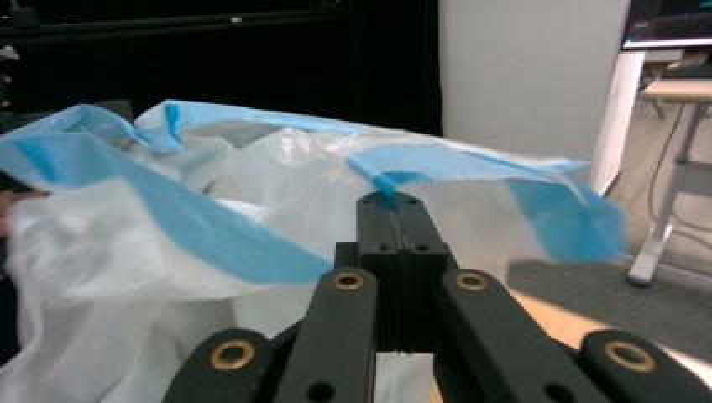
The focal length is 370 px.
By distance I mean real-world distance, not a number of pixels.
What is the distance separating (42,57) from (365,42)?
3.448 ft

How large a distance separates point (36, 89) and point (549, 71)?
1.72m

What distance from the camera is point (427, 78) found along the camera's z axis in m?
1.75

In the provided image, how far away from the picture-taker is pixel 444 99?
1.88 metres

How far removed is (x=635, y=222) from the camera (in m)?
1.75

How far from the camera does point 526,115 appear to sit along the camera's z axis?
5.362 feet

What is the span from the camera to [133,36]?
36.41 inches

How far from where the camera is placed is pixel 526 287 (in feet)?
4.72

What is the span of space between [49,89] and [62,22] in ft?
0.55

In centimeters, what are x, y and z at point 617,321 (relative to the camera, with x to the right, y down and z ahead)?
(90.2, 41.6, 124.7)

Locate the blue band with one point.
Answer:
(437, 165)

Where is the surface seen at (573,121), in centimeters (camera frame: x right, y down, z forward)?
(91.8, -33.3, 152.6)

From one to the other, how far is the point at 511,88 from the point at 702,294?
3.484 ft

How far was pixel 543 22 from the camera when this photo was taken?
1.44 metres

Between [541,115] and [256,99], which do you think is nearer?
[256,99]

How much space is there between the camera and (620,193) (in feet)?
6.61

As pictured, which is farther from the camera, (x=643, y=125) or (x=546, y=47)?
(x=643, y=125)
